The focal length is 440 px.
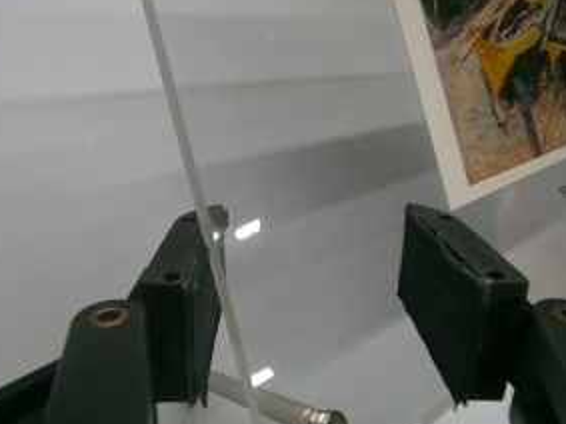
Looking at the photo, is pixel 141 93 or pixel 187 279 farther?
pixel 141 93

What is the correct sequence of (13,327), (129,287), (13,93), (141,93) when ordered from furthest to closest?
(141,93) → (13,93) → (129,287) → (13,327)

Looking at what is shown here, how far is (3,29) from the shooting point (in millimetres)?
214

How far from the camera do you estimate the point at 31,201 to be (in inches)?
6.28

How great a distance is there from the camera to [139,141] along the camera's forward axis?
20.0 cm

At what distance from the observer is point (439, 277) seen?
0.086 meters

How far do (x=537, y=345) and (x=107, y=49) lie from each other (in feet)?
0.791

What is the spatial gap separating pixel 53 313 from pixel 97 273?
0.020 m

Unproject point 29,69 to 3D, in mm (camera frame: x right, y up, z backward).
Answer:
(-122, 68, -202)

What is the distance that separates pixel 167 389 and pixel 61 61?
7.80 inches

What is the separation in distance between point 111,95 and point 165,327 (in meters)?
0.174

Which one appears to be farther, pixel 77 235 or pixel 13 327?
pixel 77 235

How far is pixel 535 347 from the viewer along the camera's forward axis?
69 mm

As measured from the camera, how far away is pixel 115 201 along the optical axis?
17.4cm

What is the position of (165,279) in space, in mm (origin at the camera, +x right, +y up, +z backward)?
(-20, -11, -73)

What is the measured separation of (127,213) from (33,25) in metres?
0.132

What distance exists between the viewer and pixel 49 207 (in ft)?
0.527

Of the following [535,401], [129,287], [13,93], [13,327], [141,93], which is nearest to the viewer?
[535,401]

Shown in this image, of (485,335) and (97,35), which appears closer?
(485,335)

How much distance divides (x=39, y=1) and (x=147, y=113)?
10.2 centimetres

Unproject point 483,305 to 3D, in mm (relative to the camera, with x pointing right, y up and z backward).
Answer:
(34, -16, -74)

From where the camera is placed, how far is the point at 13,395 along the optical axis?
0.058 meters

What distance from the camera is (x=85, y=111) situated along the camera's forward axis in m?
0.199
